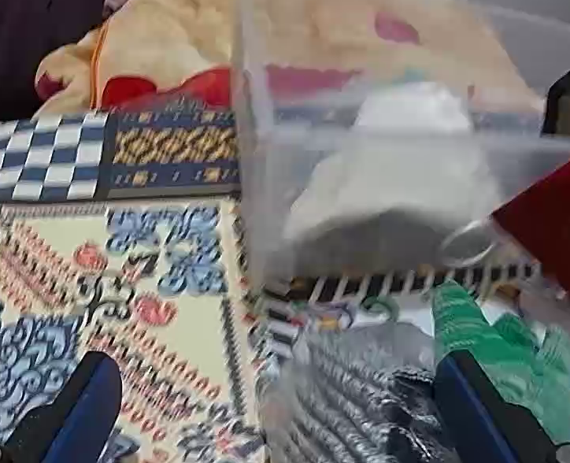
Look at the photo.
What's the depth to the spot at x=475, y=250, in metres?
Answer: 0.201 m
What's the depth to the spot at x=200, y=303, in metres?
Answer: 0.186 m
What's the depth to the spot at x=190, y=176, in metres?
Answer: 0.237 m
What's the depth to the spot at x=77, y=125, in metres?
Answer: 0.258 m
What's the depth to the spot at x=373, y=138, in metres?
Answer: 0.144 m
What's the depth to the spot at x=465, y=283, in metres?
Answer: 0.205 m
